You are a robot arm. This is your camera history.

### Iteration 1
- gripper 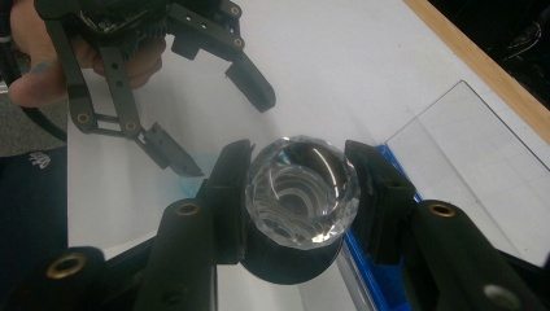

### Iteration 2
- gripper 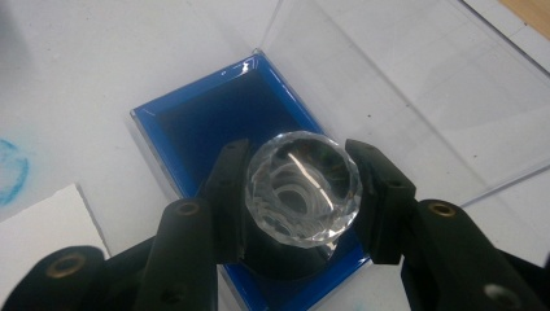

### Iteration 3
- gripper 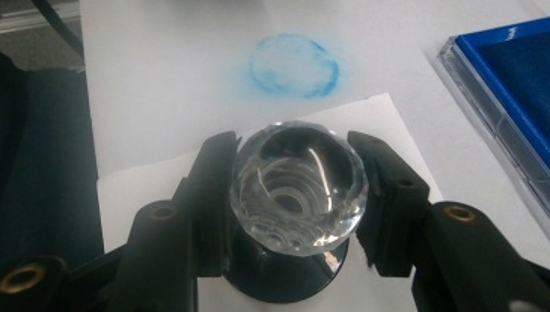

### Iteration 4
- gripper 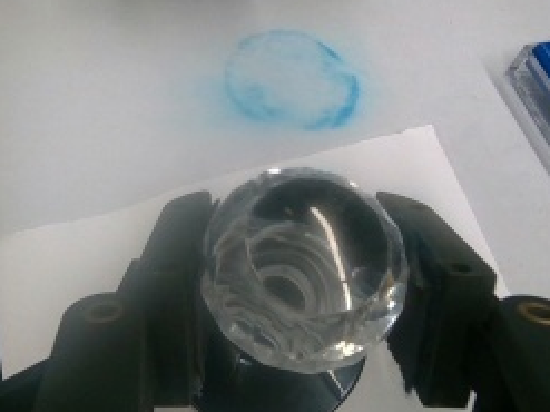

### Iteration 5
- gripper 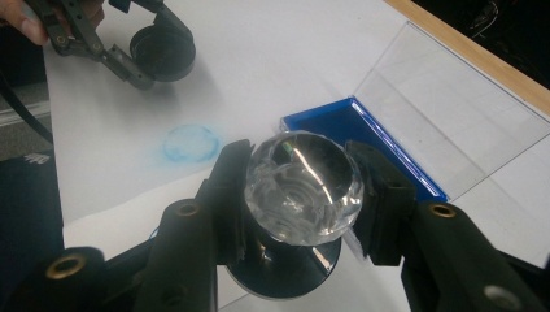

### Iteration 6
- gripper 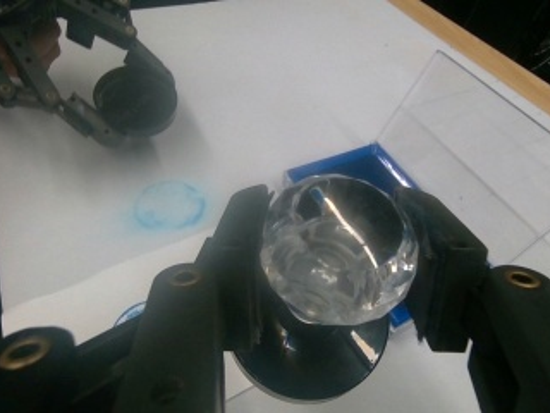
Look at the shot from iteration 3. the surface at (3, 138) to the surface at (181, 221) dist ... 17 cm
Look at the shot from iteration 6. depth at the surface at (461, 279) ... 7 cm
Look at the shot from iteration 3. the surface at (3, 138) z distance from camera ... 17 cm
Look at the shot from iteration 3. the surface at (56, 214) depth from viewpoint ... 15 cm
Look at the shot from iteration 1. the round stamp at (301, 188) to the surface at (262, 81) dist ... 12 cm
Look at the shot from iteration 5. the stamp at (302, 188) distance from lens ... 8 cm
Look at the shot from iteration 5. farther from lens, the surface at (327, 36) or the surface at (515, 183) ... the surface at (327, 36)
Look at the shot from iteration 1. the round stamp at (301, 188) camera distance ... 9 cm
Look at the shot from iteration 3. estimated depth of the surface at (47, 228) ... 15 cm
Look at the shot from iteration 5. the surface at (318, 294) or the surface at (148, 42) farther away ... the surface at (148, 42)
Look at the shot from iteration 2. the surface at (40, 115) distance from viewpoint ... 16 cm
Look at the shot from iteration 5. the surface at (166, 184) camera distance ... 23 cm
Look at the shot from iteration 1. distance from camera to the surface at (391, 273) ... 21 cm
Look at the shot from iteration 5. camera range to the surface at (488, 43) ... 163 cm
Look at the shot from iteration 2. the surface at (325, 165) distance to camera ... 9 cm
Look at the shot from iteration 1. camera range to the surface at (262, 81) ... 19 cm
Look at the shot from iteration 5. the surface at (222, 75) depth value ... 31 cm
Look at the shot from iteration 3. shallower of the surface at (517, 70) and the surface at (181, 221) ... the surface at (181, 221)
